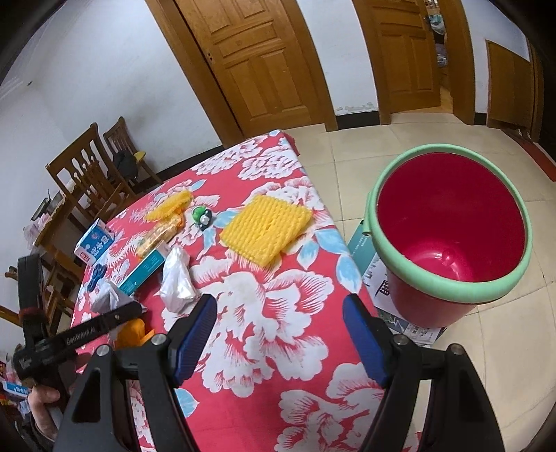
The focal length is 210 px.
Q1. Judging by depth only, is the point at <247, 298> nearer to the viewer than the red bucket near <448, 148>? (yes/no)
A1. yes

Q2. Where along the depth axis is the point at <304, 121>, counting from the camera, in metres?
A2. 1.673

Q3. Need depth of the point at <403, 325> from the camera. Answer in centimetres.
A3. 35.4

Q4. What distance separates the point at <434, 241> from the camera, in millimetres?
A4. 384

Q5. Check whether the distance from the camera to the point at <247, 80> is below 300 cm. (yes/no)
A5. yes

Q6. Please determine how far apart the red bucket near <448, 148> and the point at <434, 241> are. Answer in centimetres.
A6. 22.7

